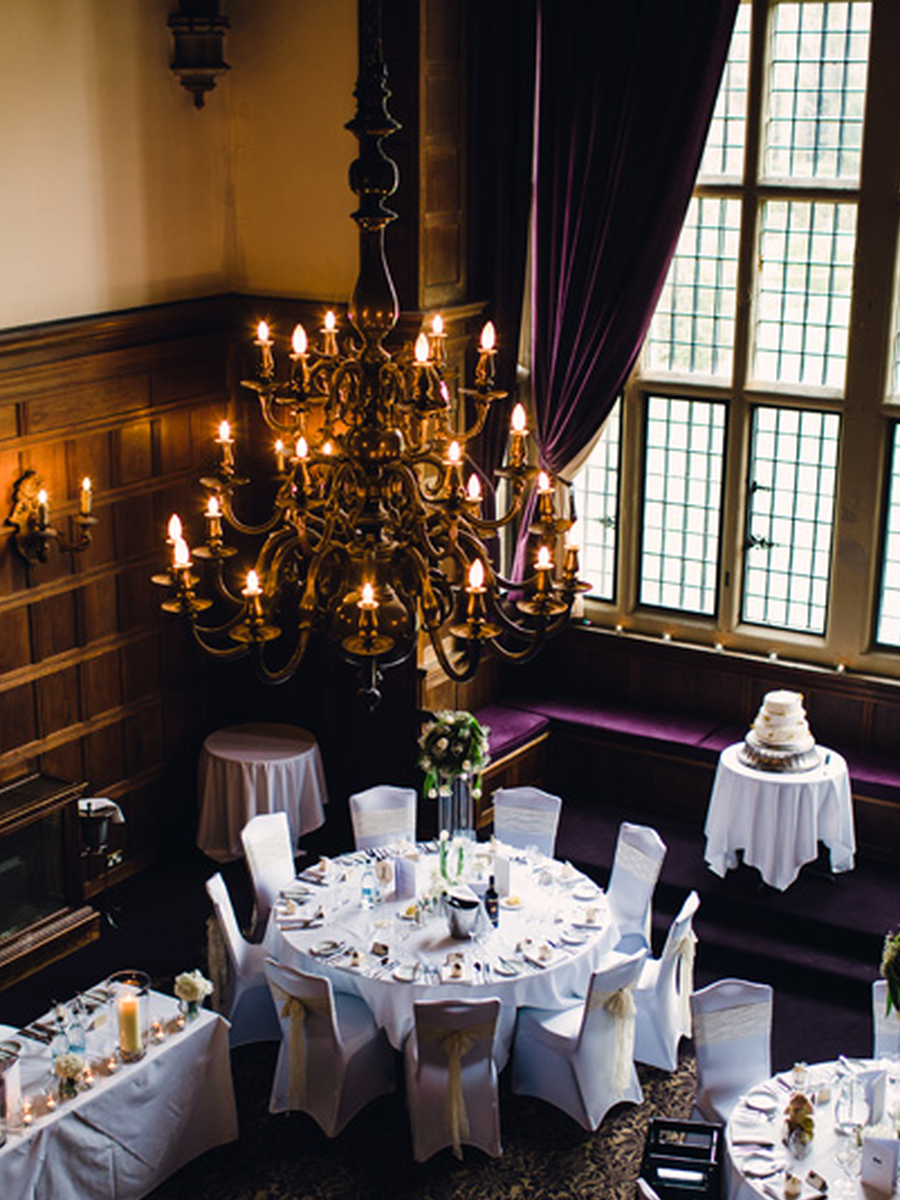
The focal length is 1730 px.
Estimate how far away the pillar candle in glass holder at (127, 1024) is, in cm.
765.2
